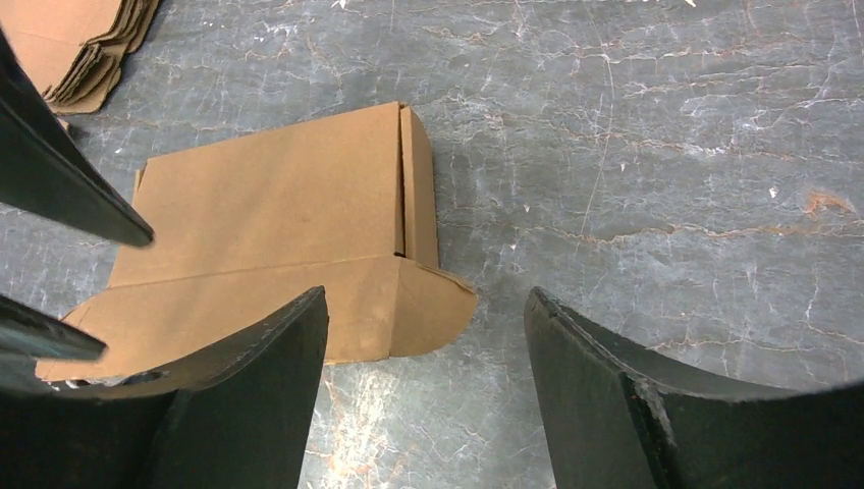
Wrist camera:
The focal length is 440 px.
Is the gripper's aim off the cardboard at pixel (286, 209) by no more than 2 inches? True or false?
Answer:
False.
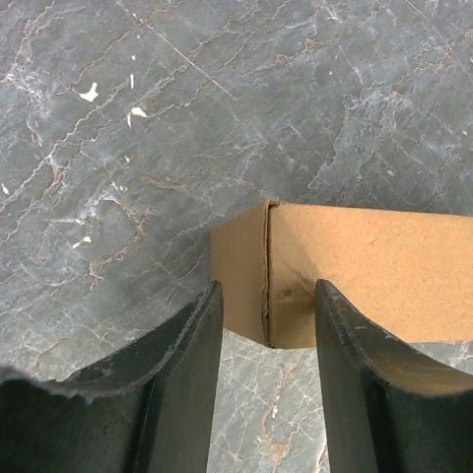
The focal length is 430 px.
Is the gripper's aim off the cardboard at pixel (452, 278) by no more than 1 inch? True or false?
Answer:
False.
